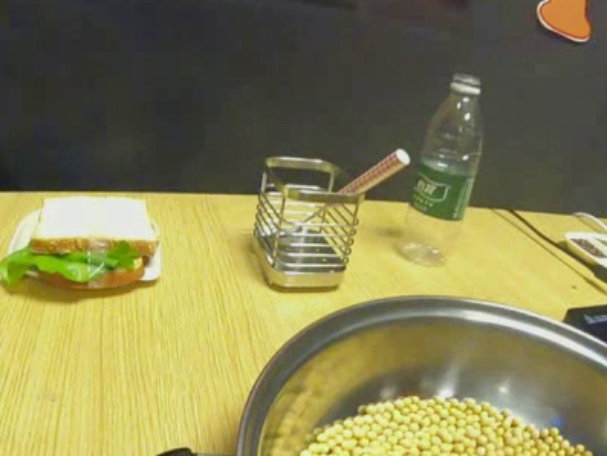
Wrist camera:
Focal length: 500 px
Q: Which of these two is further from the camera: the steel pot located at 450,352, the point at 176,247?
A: point at 176,247
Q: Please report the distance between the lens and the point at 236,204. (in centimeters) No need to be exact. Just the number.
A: 64
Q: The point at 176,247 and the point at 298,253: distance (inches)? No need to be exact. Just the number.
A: 5
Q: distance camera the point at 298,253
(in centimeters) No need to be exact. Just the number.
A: 44
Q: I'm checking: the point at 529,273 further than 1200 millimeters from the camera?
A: no
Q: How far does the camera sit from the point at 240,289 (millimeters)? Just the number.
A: 430
